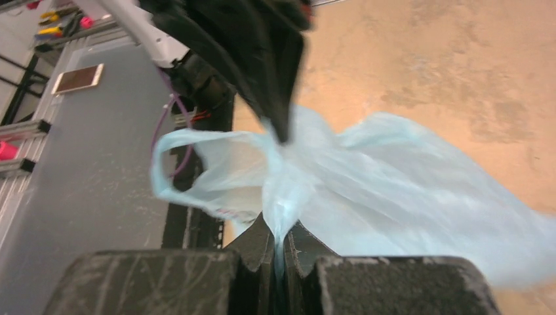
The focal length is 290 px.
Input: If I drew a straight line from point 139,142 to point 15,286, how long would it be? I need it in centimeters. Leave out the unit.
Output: 35
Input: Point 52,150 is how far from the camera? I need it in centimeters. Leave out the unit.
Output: 69
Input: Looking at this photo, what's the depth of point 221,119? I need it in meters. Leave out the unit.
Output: 0.57
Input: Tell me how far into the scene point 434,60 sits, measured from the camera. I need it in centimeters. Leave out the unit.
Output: 51
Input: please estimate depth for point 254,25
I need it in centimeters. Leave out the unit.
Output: 15
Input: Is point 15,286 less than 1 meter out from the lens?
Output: yes
